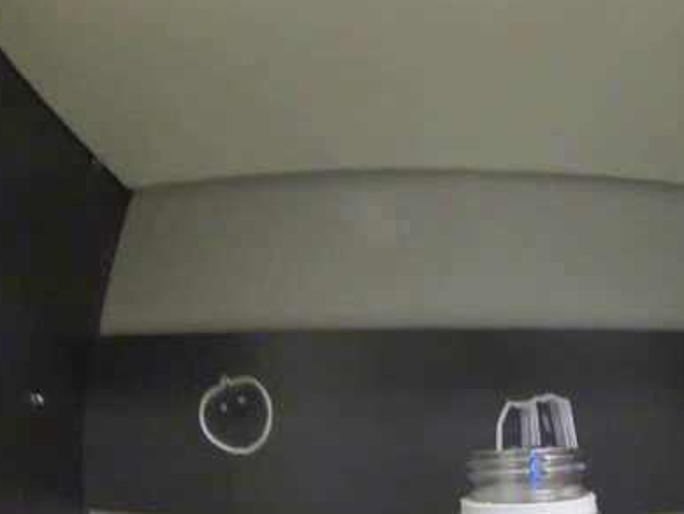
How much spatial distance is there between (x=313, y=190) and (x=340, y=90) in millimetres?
91

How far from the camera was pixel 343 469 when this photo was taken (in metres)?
0.28

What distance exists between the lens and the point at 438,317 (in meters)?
0.31

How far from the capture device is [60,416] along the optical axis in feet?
0.97

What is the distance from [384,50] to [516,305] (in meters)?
0.17

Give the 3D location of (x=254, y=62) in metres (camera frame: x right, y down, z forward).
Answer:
(-0.050, -0.110, 0.268)

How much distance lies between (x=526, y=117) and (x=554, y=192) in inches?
2.72

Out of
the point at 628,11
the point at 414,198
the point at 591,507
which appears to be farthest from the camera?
the point at 414,198

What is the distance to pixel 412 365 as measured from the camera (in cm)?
29.5

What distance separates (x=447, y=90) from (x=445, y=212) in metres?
0.09

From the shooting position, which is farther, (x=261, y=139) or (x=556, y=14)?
(x=261, y=139)

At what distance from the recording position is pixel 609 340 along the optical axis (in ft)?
0.92

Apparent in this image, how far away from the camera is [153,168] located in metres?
0.36

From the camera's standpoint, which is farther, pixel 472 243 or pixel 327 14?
pixel 472 243

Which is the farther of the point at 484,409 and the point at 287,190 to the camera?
the point at 287,190

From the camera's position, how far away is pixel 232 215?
364 millimetres

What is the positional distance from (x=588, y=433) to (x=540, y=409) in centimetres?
3.0

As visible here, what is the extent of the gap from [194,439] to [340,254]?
5.76 inches

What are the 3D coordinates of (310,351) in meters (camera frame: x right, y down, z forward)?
(-0.018, 0.058, 0.310)

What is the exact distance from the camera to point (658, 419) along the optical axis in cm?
25.5

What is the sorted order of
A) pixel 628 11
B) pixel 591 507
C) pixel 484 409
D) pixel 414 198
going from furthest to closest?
1. pixel 414 198
2. pixel 484 409
3. pixel 628 11
4. pixel 591 507

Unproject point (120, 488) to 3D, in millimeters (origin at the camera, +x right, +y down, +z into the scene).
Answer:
(-145, 141, 298)

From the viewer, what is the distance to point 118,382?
1.073ft
